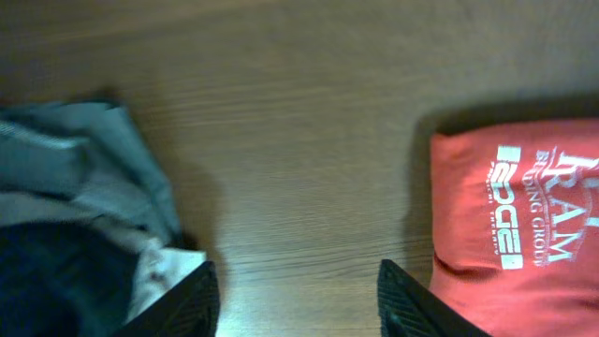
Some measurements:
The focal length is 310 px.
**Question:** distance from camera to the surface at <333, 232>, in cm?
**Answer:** around 30.5 cm

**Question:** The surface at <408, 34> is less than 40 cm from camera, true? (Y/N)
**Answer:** Y

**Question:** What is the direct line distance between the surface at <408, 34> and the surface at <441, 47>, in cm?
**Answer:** around 3.0 cm

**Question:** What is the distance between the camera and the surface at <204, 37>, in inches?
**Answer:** around 11.2 in

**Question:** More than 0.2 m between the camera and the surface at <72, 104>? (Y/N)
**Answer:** Y

